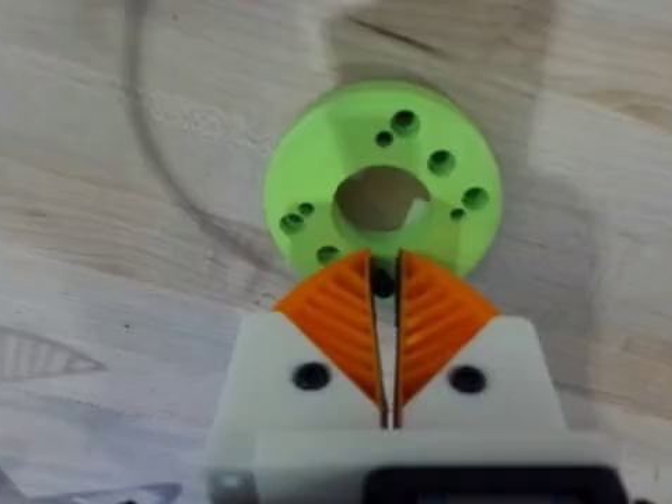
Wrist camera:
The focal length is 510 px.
Estimate how far the surface at [487, 227] lies from the surface at [427, 312] in the physical scene.
Options: 4.7 centimetres | 1.6 centimetres | 2.8 centimetres
Answer:
4.7 centimetres
Do you think the surface at [427, 312] or the surface at [59, 150] is closer to the camera?
Options: the surface at [427, 312] | the surface at [59, 150]
Answer:
the surface at [427, 312]
How far is the surface at [248, 262] from where the picture was taken?
Options: 35.8 centimetres | 23.4 centimetres
Answer:
23.4 centimetres
Not the pixel distance, the real one: how far is the surface at [42, 273] from the surface at [340, 303]?
Options: 10.0 centimetres | 15.5 centimetres
Answer:
15.5 centimetres
Estimate the camera's range to the surface at [42, 273].
Options: 39.2 centimetres | 24.7 centimetres
Answer:
24.7 centimetres
What's the camera depth reading for the surface at [352, 143]?
Options: 68.2 centimetres | 34.9 centimetres | 17.9 centimetres
Answer:
17.9 centimetres
please estimate depth for the surface at [487, 227]
Options: 19.1 centimetres | 2.1 centimetres | 4.3 centimetres | 9.1 centimetres
Answer:
19.1 centimetres
